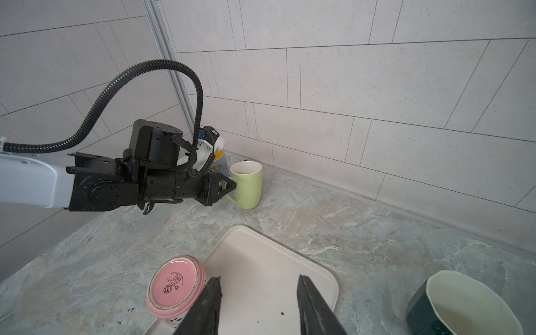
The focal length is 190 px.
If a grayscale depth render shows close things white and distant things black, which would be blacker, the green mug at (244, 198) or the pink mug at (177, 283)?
the green mug

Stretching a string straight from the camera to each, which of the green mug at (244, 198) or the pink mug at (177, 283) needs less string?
the pink mug

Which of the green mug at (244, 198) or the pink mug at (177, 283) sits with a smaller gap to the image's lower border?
the pink mug

